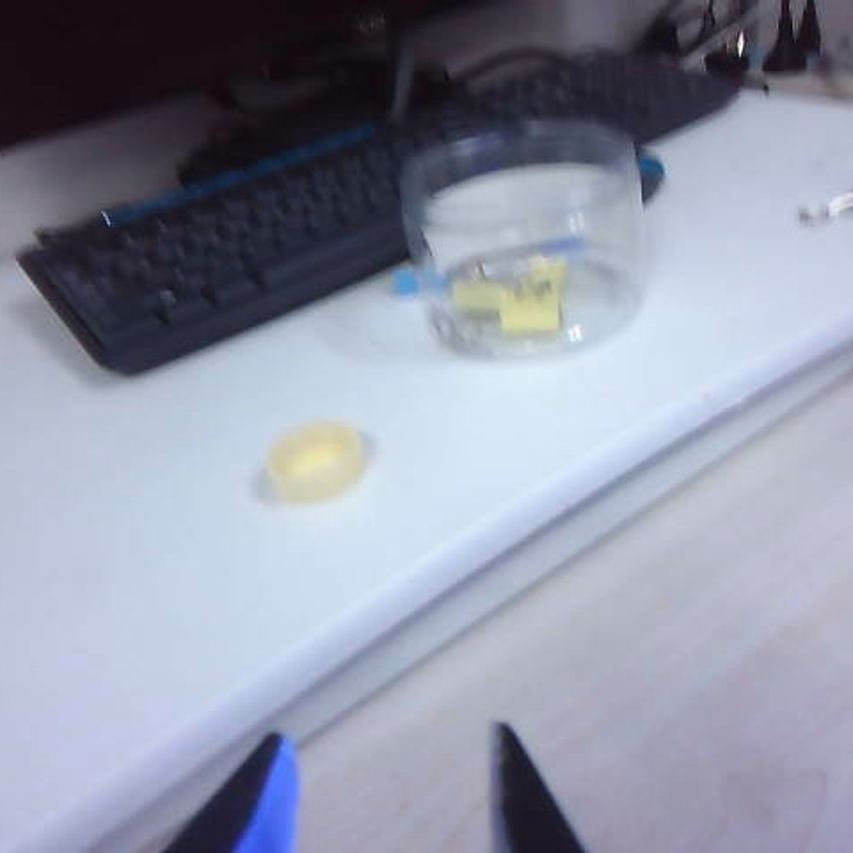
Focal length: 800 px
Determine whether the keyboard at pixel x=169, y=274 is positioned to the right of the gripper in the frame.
no

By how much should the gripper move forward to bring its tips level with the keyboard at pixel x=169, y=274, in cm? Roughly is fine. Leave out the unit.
32

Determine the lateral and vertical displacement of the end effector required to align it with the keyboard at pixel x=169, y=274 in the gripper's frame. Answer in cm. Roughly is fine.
left 14, then down 5

